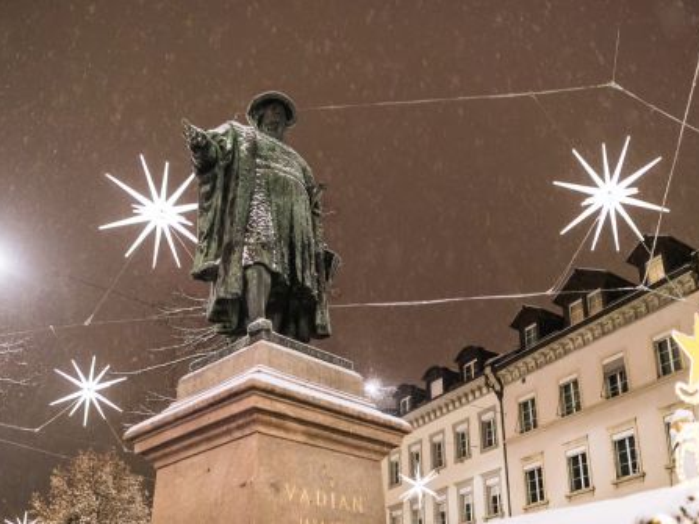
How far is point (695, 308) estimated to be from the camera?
27.7 metres

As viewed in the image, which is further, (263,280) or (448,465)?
(448,465)

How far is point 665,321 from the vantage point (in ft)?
93.7

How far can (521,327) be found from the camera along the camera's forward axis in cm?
3612

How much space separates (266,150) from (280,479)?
316 cm

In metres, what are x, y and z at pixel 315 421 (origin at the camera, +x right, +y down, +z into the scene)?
(-0.25, 1.16, 6.18)

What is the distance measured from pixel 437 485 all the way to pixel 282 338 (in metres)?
33.1

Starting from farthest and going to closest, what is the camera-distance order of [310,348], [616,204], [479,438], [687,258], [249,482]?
1. [479,438]
2. [687,258]
3. [616,204]
4. [310,348]
5. [249,482]

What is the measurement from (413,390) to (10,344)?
31.4 meters

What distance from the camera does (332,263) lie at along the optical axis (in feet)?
27.0

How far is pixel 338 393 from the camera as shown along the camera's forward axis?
6.72 meters

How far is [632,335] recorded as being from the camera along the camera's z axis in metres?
29.7

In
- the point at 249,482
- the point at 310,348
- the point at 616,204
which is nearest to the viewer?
the point at 249,482

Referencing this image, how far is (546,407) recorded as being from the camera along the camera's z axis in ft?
108

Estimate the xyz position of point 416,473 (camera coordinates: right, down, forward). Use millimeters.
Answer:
(3102, 9742, 39002)

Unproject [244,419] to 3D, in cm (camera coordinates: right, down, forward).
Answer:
(-74, 111, 596)

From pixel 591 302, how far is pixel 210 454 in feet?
92.4

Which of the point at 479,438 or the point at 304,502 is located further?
the point at 479,438

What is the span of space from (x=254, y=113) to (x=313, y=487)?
387cm

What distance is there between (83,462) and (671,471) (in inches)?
848

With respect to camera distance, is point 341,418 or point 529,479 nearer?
point 341,418

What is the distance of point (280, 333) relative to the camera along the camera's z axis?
7.41 metres

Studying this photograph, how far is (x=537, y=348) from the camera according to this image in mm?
33649
